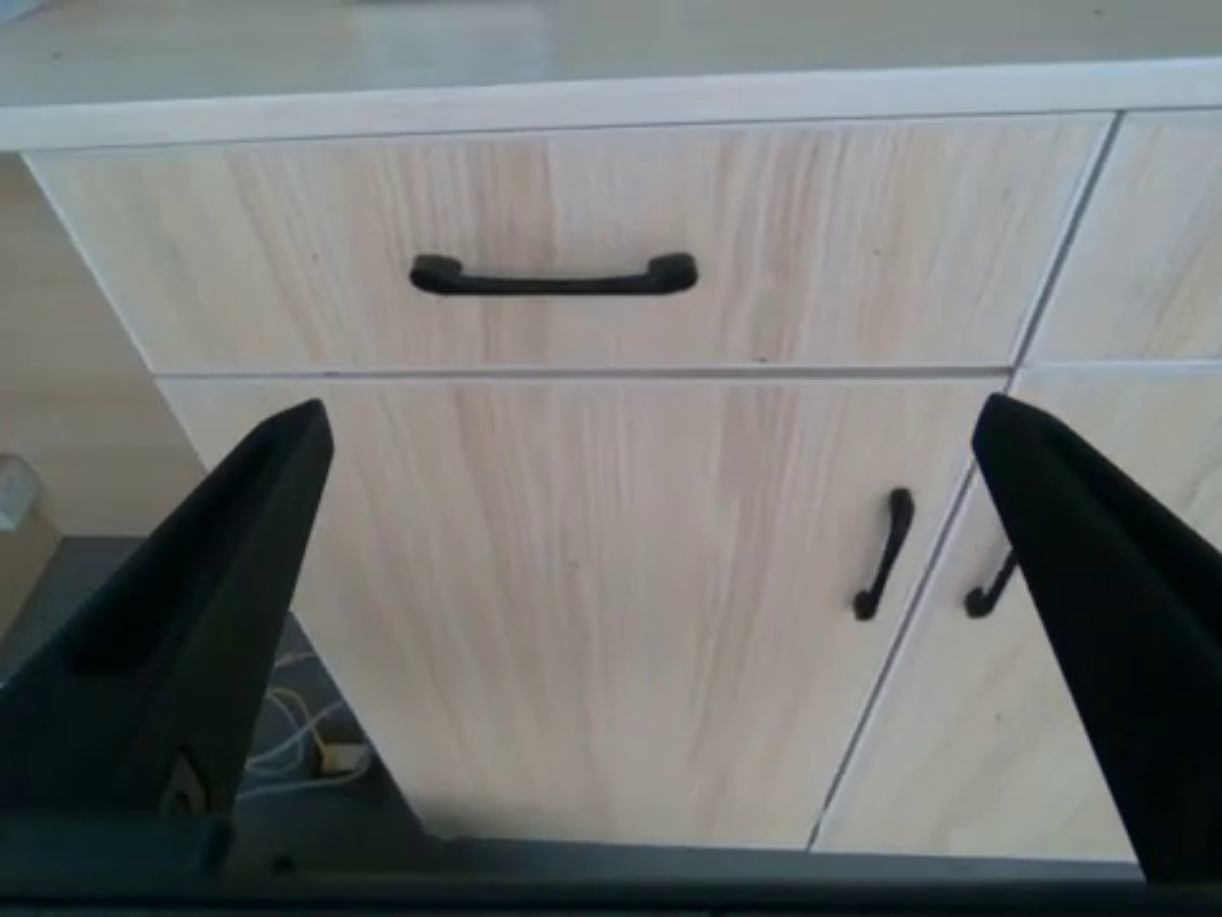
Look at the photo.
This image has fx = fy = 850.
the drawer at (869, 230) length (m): 0.428
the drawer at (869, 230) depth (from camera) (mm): 357
